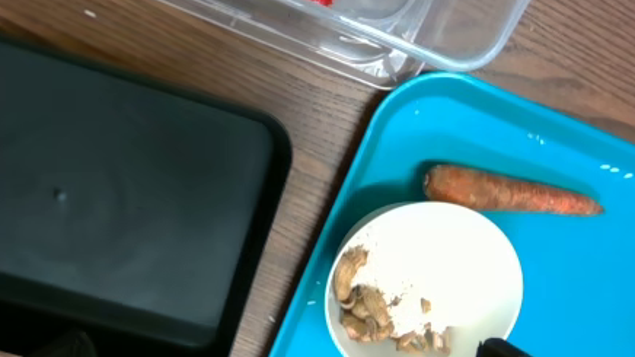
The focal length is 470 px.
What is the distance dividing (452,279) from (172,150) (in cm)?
19.9

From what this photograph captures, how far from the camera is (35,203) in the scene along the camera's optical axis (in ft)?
0.97

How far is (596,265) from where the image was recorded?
346 mm

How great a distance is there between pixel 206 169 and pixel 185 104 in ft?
0.14

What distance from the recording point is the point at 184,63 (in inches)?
11.44

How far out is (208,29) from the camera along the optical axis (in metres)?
0.29

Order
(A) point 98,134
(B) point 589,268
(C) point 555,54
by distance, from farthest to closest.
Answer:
(B) point 589,268 → (C) point 555,54 → (A) point 98,134

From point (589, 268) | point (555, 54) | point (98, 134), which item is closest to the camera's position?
point (98, 134)

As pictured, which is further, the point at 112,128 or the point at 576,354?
the point at 576,354

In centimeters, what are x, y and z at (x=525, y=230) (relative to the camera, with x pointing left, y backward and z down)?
(-14.2, -33.4, 3.6)

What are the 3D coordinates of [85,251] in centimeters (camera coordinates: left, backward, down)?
(15.5, -30.5, 4.9)

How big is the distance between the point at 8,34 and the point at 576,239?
394 millimetres

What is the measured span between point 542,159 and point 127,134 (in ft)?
0.90

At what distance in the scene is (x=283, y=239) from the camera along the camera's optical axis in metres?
0.32

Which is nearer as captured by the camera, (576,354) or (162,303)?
(162,303)

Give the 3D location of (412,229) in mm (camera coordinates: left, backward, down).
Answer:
(-60, -305, 33)

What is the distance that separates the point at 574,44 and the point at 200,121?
245mm

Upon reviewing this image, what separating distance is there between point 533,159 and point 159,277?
0.26 m

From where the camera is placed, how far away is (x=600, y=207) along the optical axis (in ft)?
1.07

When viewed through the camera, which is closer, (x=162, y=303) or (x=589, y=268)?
(x=162, y=303)

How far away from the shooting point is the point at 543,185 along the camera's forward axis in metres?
0.32

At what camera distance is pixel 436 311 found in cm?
31.6

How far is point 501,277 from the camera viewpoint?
0.30 meters
